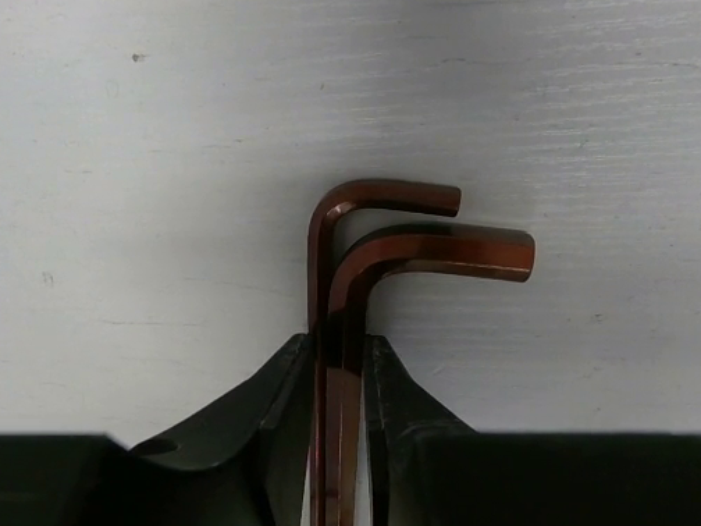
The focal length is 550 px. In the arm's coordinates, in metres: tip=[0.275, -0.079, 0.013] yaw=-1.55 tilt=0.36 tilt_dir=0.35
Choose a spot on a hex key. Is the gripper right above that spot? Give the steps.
Hex key: at (411, 248)
Where the gripper would land: (338, 346)
Error right in the image: about 0.019 m
Error up in the image: about 0.033 m
Image right, in the arm's axes = (cos(yaw), sin(yaw)) = (cos(-1.55), sin(-1.55)) = (0.021, -1.000)
Image up, in the arm's axes = (-sin(yaw), cos(yaw)) = (1.000, 0.021)
Move = error right * image right + error up * image up = 0.019 * (0.021, -1.000) + 0.033 * (1.000, 0.021) = (0.033, -0.018) m
Target = tip + move = (0.275, -0.079) + (0.033, -0.018) = (0.308, -0.097) m
Distance to move = sqrt(0.033^2 + (-0.018)^2) = 0.038 m
Lined up (within 0.02 m)? 0.038 >= 0.02, so no
